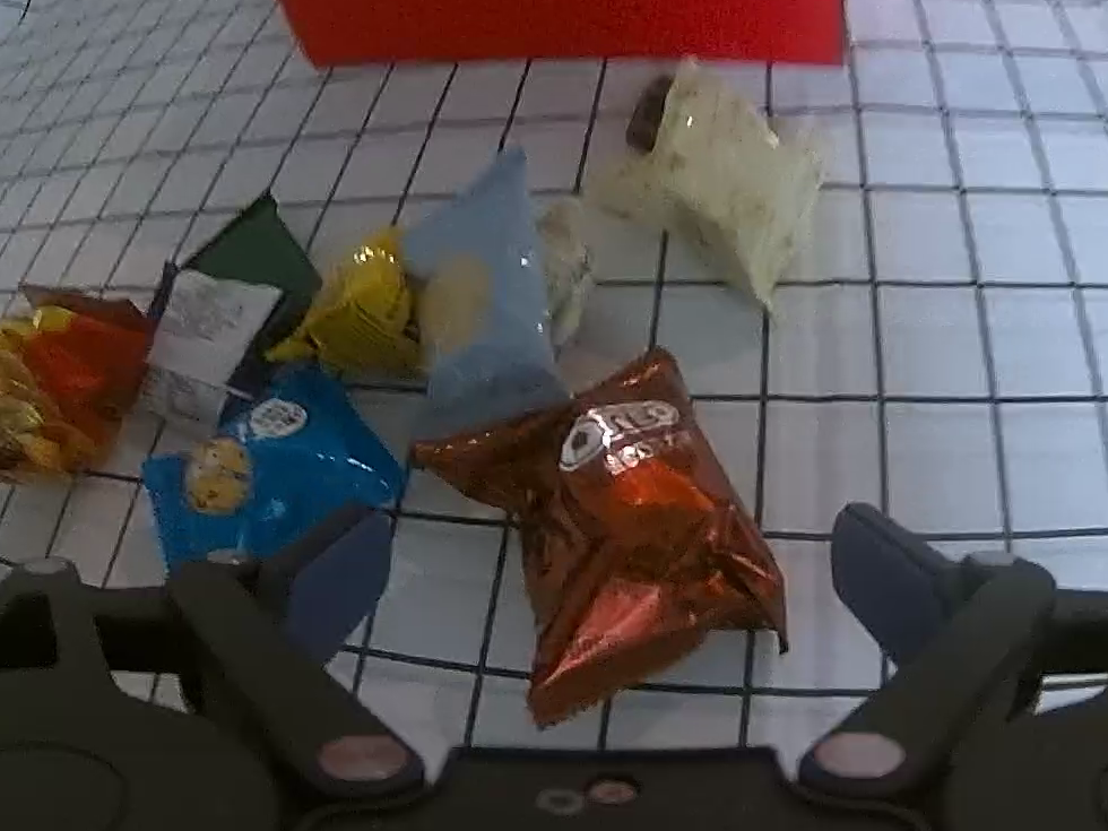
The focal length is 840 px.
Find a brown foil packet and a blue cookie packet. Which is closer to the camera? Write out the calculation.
Brown foil packet: pixel (642, 551), depth ≈ 19.8 cm
Blue cookie packet: pixel (296, 455), depth ≈ 24.6 cm
Depths: 19.8 < 24.6
Answer: brown foil packet
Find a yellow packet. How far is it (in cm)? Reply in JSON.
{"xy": [360, 327], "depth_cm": 27.1}
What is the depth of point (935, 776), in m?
0.06
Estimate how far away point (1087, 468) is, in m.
0.23
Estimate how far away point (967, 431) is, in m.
0.25
